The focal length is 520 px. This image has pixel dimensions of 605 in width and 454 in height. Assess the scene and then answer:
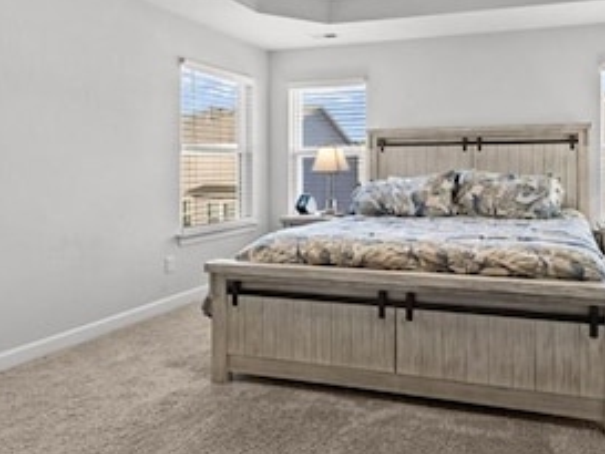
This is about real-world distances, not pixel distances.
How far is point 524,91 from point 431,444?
326 cm

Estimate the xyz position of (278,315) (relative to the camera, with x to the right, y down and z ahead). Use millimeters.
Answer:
(-67, 437, 2836)

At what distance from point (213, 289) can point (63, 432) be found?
84 cm

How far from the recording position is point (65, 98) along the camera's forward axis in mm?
3756

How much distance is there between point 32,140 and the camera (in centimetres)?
362

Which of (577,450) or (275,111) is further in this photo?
(275,111)

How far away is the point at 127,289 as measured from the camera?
14.1 feet

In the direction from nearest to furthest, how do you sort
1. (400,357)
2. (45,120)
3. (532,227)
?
1. (400,357)
2. (532,227)
3. (45,120)

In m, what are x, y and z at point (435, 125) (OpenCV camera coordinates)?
(1.29, -0.97, 4.64)

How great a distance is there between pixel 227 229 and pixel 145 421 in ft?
8.70

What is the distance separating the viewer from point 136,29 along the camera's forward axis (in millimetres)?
4138

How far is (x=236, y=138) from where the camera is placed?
17.6ft

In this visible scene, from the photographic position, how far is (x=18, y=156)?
11.7 ft

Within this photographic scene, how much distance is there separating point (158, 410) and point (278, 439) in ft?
2.29

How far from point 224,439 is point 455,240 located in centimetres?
135

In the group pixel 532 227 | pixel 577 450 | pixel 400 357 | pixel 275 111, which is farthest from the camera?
pixel 275 111

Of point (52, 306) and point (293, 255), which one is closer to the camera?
point (293, 255)

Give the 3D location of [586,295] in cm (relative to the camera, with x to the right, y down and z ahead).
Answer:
(120, 29, 198)

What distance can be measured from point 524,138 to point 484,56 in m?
0.86

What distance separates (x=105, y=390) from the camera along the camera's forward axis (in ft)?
10.2

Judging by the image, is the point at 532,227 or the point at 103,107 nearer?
the point at 532,227

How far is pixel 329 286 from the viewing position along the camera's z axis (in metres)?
2.68

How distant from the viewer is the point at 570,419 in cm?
220
